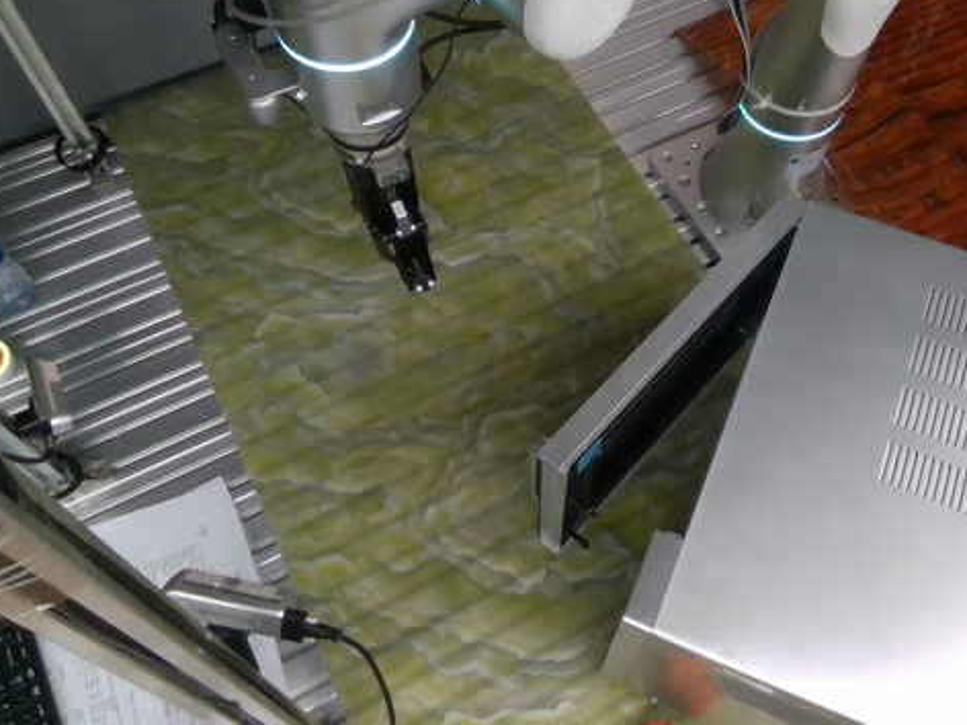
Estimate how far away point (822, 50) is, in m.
0.963
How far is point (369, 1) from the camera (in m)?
0.637
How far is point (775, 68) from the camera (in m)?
1.014
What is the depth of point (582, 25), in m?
0.637
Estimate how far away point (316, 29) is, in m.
0.647
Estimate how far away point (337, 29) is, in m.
0.646
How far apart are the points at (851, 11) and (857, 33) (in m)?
0.048
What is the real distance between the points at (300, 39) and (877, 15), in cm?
57.9
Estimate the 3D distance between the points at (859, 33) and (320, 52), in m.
0.558
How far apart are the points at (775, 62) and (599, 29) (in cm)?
41.8
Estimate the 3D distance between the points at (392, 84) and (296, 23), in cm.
8.8
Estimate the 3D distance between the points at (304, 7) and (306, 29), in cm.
2.0
